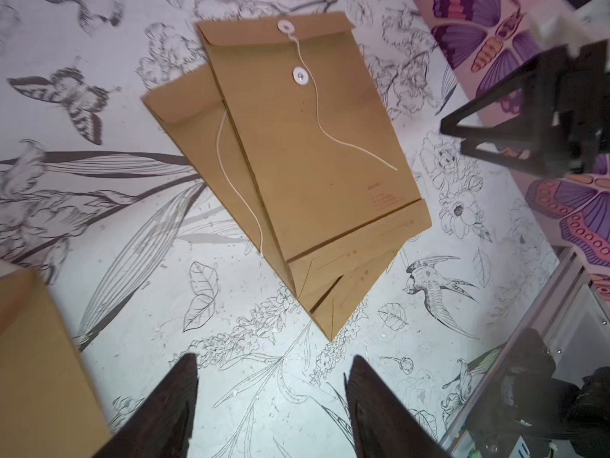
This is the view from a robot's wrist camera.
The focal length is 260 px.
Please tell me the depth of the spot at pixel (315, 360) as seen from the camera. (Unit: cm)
30.5 centimeters
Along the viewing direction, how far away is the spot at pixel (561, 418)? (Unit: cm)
35.7 centimeters
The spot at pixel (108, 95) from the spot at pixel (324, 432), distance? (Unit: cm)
41.9 centimeters
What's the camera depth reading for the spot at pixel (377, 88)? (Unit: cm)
42.5 centimeters
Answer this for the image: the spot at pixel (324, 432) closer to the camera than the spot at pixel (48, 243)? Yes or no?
no
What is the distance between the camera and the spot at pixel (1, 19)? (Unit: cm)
21.8 centimeters
